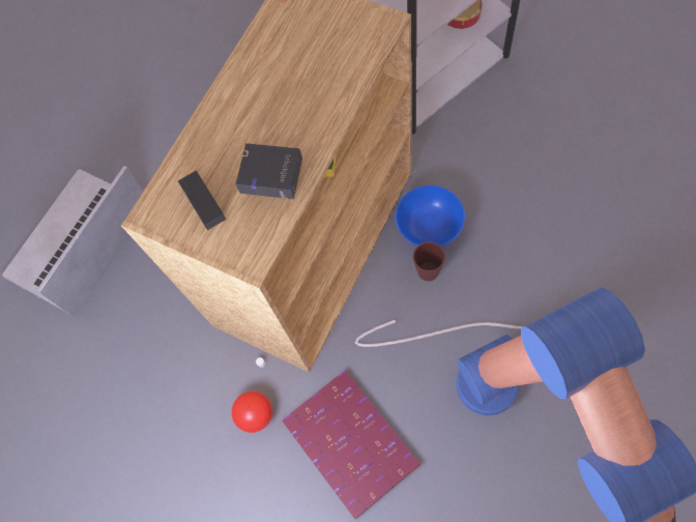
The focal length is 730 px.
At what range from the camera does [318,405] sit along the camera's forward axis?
1.436 metres

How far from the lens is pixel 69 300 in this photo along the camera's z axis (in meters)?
1.511

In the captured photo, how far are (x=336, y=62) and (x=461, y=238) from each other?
22.47 inches

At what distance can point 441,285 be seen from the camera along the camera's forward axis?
4.997 feet

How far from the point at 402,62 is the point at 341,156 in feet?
0.634

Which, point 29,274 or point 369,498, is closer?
point 369,498

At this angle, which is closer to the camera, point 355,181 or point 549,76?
point 355,181

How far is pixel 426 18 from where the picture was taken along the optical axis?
141.3 centimetres

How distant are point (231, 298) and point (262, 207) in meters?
0.190

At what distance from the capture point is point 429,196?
1573 millimetres

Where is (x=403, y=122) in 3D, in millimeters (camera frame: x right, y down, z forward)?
(109, -272, 1430)

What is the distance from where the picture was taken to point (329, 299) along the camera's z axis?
1.523 metres

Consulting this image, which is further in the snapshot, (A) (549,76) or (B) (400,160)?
(A) (549,76)

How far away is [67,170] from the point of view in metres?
1.705

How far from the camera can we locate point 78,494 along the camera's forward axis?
1.428 m

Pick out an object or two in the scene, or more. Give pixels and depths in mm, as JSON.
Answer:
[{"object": "block", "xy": [202, 200], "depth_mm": 1034}, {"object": "laptop", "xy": [85, 245], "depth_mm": 1463}, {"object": "box", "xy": [269, 171], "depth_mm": 1028}, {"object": "book", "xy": [350, 443], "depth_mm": 1403}]

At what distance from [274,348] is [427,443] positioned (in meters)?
0.348

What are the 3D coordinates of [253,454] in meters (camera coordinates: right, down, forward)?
(-0.187, 0.381, 1.428)
